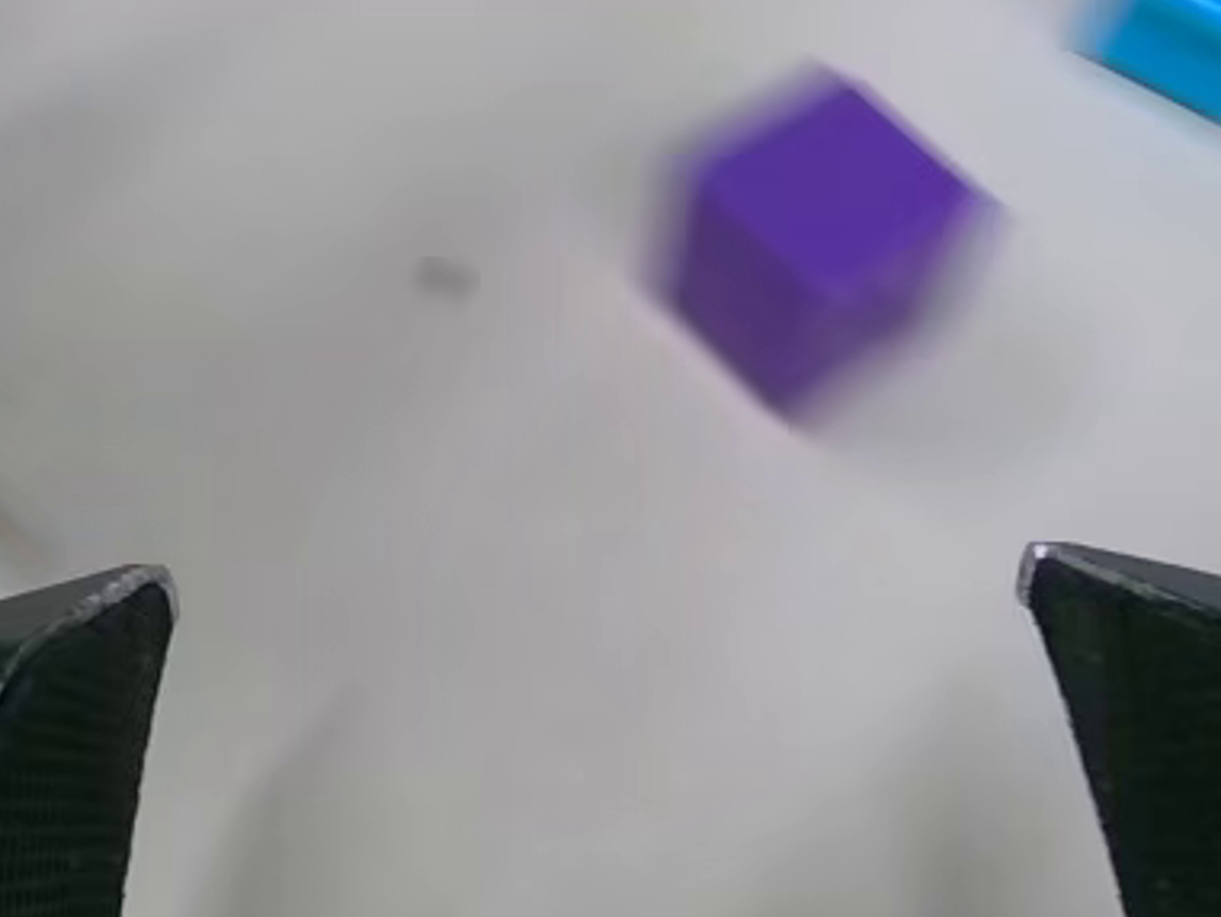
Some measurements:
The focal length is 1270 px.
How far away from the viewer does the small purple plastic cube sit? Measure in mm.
156

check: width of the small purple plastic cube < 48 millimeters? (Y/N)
Y

